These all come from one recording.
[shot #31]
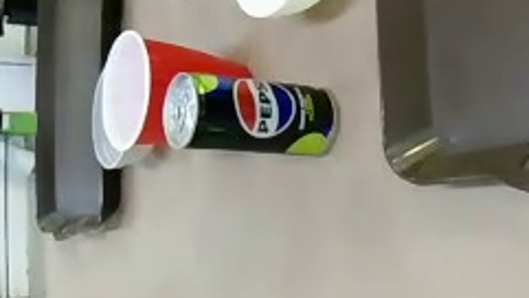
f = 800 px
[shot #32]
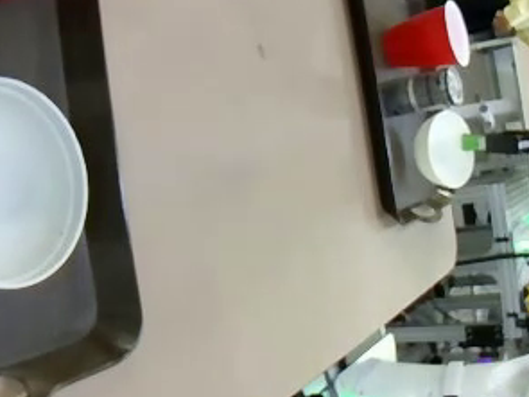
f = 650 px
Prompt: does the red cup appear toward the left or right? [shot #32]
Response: Right

